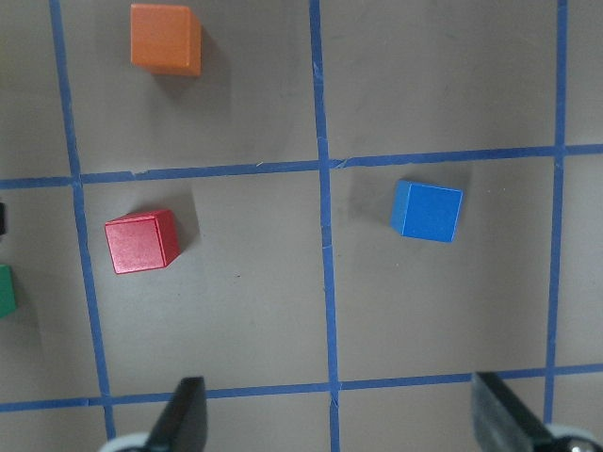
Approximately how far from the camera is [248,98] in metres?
0.42

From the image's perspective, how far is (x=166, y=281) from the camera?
1.474ft

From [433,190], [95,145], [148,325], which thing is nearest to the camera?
[433,190]

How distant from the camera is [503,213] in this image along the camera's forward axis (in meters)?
0.45

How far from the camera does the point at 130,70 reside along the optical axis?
1.360ft

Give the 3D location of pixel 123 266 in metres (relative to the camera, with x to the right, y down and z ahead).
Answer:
(-0.162, 0.037, 0.395)

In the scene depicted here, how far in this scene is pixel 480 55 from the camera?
419 millimetres

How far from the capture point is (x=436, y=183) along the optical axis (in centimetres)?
43.8

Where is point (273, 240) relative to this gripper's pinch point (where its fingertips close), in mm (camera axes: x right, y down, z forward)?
(-42, -43, 284)

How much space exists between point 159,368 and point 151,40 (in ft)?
1.06

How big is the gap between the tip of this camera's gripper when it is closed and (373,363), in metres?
0.33

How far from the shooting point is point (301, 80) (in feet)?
1.38

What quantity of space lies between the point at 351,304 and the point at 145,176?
0.24m

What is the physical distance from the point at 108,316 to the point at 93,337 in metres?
0.03

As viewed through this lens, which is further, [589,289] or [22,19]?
[589,289]

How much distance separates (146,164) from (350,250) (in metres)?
0.22

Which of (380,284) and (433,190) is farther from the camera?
(380,284)

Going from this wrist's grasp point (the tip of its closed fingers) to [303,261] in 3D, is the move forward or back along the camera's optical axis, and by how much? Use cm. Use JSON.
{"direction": "forward", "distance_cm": 28.9}

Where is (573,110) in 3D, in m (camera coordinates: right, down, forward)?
(0.265, -0.114, 0.429)

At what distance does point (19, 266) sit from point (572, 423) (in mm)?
617

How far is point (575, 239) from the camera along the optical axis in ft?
1.48

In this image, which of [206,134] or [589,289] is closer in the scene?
[206,134]

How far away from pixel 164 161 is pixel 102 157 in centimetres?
6.0

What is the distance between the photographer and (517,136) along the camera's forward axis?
0.43 meters

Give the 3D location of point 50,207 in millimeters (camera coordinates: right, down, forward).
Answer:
(-251, -18, 434)

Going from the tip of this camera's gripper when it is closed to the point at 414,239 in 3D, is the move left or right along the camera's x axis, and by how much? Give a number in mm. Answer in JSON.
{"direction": "right", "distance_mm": 101}

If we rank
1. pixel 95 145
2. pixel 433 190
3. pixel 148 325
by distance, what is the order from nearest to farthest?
pixel 433 190, pixel 95 145, pixel 148 325
